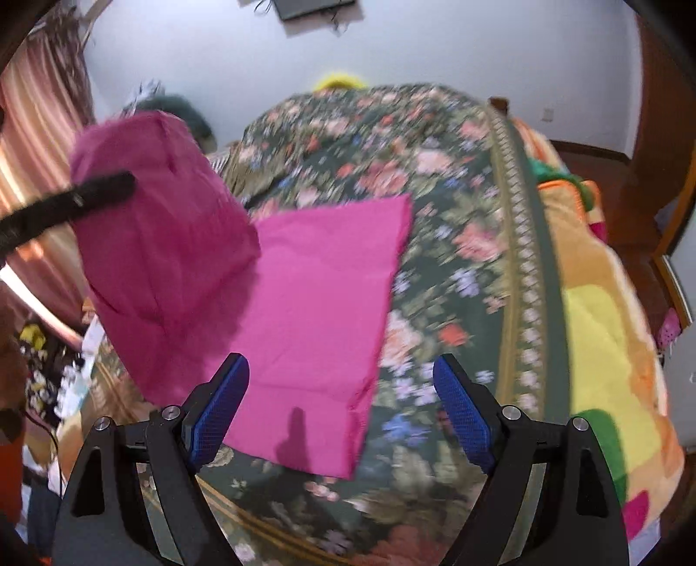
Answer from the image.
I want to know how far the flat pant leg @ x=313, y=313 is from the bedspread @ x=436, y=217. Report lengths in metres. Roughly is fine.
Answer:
about 0.17 meters
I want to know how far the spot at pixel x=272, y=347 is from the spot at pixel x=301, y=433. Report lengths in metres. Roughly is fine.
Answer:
about 0.07 meters
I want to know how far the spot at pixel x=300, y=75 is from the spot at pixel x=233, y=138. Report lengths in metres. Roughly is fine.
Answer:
about 0.62 meters
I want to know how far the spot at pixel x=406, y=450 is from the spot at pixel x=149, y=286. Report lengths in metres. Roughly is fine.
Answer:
about 0.20 meters
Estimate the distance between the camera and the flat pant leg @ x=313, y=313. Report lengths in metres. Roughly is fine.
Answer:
about 0.21 meters
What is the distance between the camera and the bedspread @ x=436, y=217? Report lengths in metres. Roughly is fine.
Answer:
about 0.28 meters
